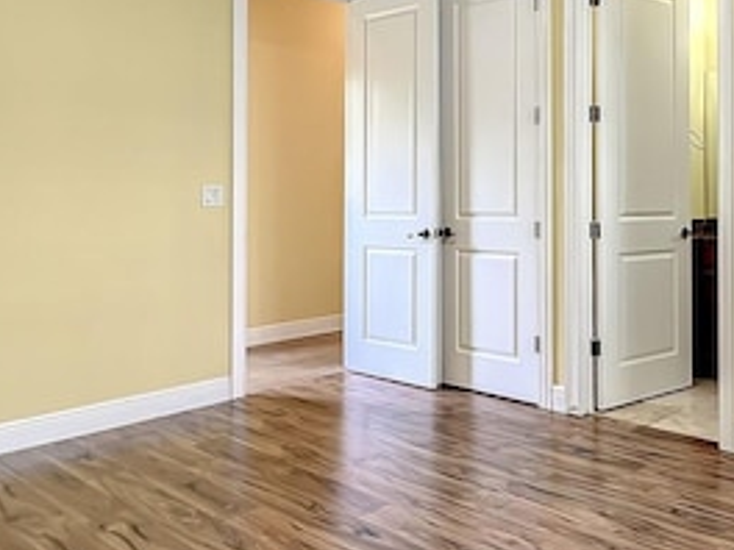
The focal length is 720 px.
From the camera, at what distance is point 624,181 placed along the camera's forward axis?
3492mm

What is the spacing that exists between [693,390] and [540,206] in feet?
4.55

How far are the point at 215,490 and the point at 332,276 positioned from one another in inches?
140

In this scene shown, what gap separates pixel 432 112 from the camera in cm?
399

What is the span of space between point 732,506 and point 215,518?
1770mm

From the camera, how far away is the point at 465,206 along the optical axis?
4.04m

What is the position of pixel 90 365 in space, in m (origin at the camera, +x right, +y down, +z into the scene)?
(-1.21, 0.38, 3.88)

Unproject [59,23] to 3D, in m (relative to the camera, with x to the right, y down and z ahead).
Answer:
(-1.33, -1.18, 3.63)

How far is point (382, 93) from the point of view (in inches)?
171

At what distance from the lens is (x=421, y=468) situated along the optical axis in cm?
303

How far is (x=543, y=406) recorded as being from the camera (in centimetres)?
367

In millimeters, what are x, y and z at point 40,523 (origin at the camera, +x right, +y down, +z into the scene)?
(-1013, 794, 2868)

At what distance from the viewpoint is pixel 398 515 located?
262cm

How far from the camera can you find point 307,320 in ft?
20.8

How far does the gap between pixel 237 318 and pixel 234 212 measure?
0.58 metres

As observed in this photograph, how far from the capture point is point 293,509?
277 cm

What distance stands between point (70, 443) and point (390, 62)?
8.11ft

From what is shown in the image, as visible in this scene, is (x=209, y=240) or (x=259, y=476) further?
(x=209, y=240)

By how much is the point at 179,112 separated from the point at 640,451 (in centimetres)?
282
